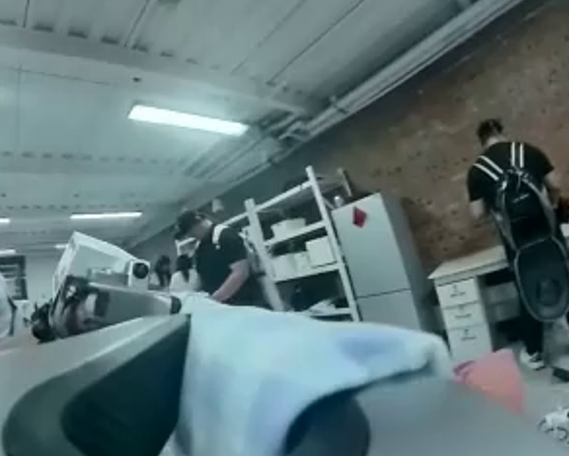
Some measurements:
depth of pixel (133, 59) - 168 centimeters
closer to camera (pixel (384, 258) vs pixel (166, 168)) - pixel (384, 258)
range to pixel (443, 61) - 259 centimeters
pixel (330, 119) to pixel (178, 39) depth separation - 138 centimeters
true distance pixel (384, 258) to pixel (133, 59) - 260 centimeters
